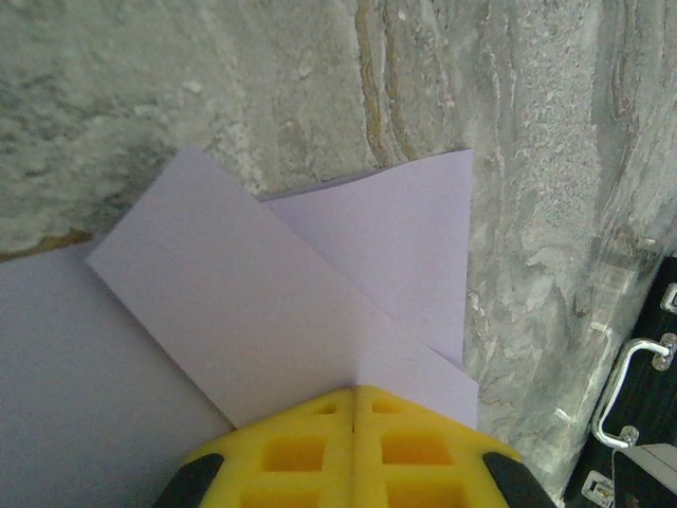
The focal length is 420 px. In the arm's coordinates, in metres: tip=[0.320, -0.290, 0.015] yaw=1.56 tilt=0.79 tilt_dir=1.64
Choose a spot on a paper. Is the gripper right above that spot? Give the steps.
Paper: at (259, 320)
Spot straight below the gripper: (347, 409)
Gap right in the picture: about -0.021 m
Gap up in the picture: about 0.034 m
Picture right, in the arm's axes = (cos(yaw), sin(yaw)) = (cos(1.56), sin(1.56)) = (0.011, 1.000)
Picture up, in the arm's axes = (-sin(yaw), cos(yaw)) = (-1.000, 0.011)
Move = gap right * picture right + gap up * picture up = -0.021 * (0.011, 1.000) + 0.034 * (-1.000, 0.011) = (-0.034, -0.021) m
Target = tip + move = (0.320, -0.290) + (-0.034, -0.021) = (0.286, -0.311) m
Distance to move = sqrt((-0.034)^2 + (-0.021)^2) = 0.040 m
Lined up (within 0.02 m)? 0.040 >= 0.02, so no
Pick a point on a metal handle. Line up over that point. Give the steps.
Metal handle: at (630, 433)
Spot straight below the gripper: (347, 409)
Gap right in the picture: about 0.343 m
Gap up in the picture: about -0.233 m
Picture right, in the arm's axes = (cos(yaw), sin(yaw)) = (cos(1.56), sin(1.56)) = (0.011, 1.000)
Picture up, in the arm's axes = (-sin(yaw), cos(yaw)) = (-1.000, 0.011)
Move = gap right * picture right + gap up * picture up = 0.343 * (0.011, 1.000) + (-0.233) * (-1.000, 0.011) = (0.237, 0.340) m
Target = tip + move = (0.320, -0.290) + (0.237, 0.340) = (0.557, 0.050) m
Distance to move = sqrt(0.237^2 + 0.340^2) = 0.414 m
Lined up already (within 0.02 m)? 0.414 >= 0.02, so no
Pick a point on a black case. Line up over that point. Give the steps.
Black case: at (645, 404)
Spot straight below the gripper: (347, 409)
Gap right in the picture: about 0.358 m
Gap up in the picture: about -0.208 m
Picture right, in the arm's axes = (cos(yaw), sin(yaw)) = (cos(1.56), sin(1.56)) = (0.011, 1.000)
Picture up, in the arm's axes = (-sin(yaw), cos(yaw)) = (-1.000, 0.011)
Move = gap right * picture right + gap up * picture up = 0.358 * (0.011, 1.000) + (-0.208) * (-1.000, 0.011) = (0.212, 0.356) m
Target = tip + move = (0.320, -0.290) + (0.212, 0.356) = (0.532, 0.066) m
Distance to move = sqrt(0.212^2 + 0.356^2) = 0.414 m
Lined up already (within 0.02 m)? 0.414 >= 0.02, so no
